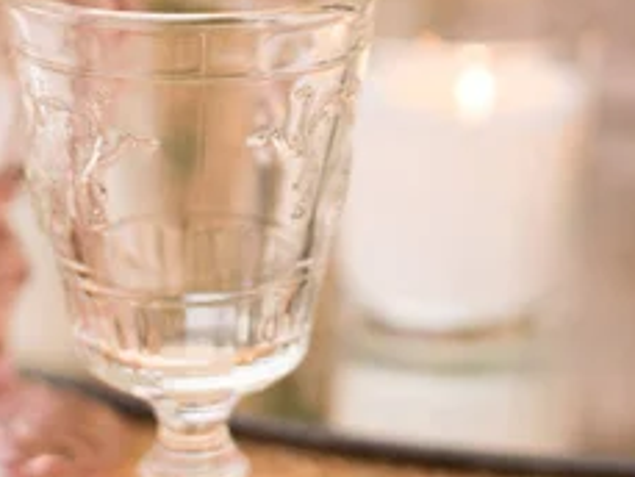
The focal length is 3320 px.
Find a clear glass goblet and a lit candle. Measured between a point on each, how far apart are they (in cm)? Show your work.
Clear glass goblet: at (187, 250), depth ≈ 77.0 cm
Lit candle: at (461, 184), depth ≈ 95.6 cm
Gap across the image ≈ 7.1 cm
Depth gap = 95.6 − 77.0 = 18.6 cm
Distance = √(gap across the image² + depth gap²) = √(7.1² + 18.6²) = 19.9 cm
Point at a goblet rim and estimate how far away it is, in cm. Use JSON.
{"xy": [176, 18], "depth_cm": 72.9}
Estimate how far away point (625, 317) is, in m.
0.956
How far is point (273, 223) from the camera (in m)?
0.762
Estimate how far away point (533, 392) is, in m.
0.893
